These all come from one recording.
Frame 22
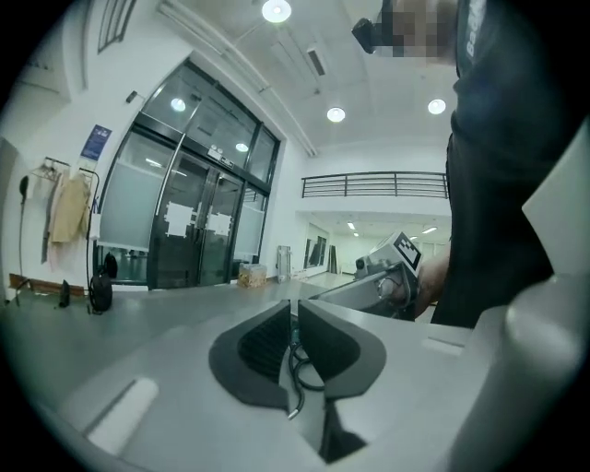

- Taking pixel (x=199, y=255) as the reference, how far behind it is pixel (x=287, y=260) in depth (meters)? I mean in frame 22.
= 1.92
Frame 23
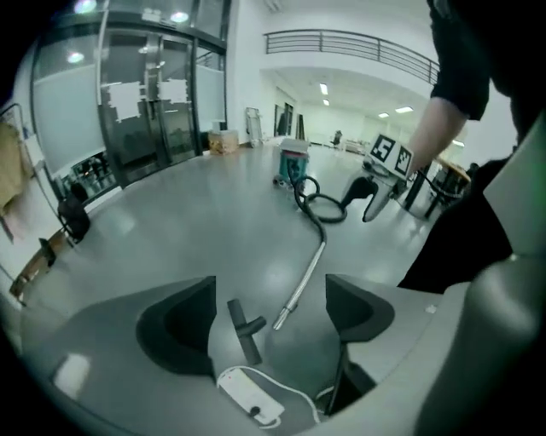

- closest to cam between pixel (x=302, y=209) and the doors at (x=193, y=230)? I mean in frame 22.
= doors at (x=193, y=230)
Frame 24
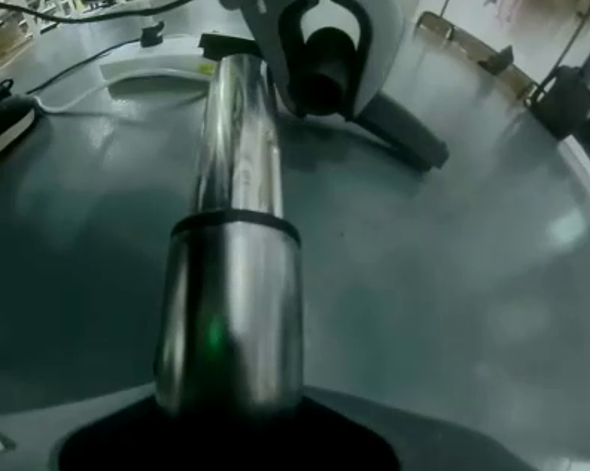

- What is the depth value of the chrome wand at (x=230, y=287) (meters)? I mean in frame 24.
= 0.08
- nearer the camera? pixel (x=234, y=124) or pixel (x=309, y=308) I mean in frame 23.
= pixel (x=309, y=308)
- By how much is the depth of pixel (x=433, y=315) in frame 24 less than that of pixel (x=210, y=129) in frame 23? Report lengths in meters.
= 2.27
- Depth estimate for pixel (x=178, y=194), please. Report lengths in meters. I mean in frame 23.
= 1.12
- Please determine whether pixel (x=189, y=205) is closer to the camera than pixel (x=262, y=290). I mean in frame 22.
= yes
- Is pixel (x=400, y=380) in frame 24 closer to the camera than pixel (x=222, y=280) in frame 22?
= yes
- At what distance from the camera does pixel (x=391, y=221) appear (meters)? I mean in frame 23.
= 0.96
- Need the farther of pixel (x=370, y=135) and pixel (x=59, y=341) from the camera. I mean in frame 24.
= pixel (x=370, y=135)
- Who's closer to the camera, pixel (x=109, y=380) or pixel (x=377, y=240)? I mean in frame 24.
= pixel (x=109, y=380)
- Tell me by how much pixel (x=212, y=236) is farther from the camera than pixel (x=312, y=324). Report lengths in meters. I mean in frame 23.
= 0.33
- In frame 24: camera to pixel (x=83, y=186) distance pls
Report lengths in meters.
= 0.15
